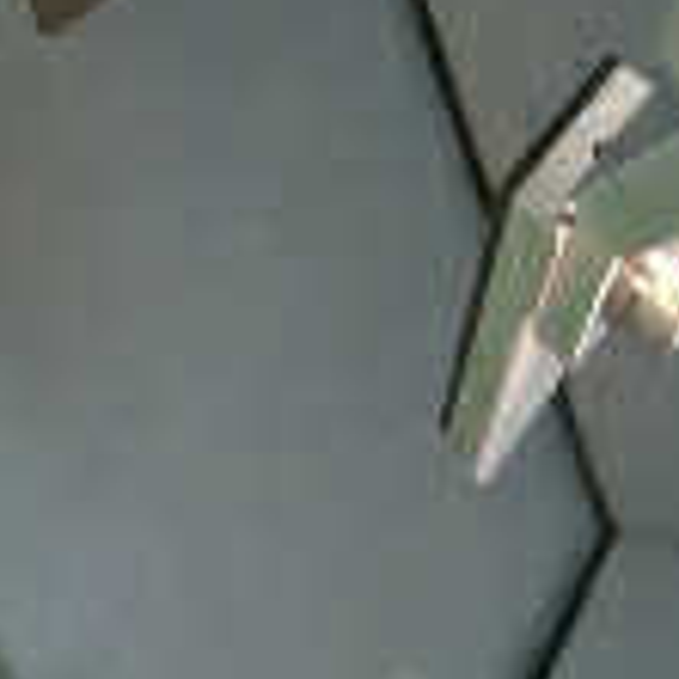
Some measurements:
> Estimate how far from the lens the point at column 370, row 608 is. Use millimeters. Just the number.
316
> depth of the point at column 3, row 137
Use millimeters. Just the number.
228
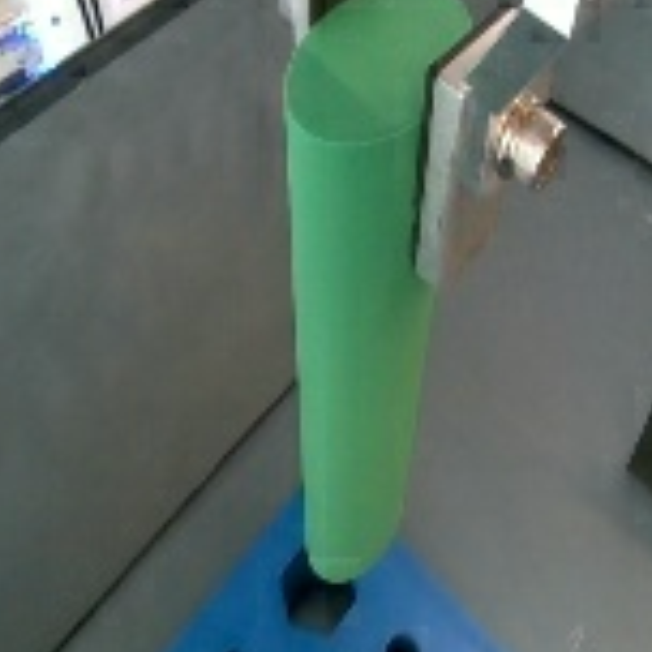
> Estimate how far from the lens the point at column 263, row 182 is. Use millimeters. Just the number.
489
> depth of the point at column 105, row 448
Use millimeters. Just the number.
431
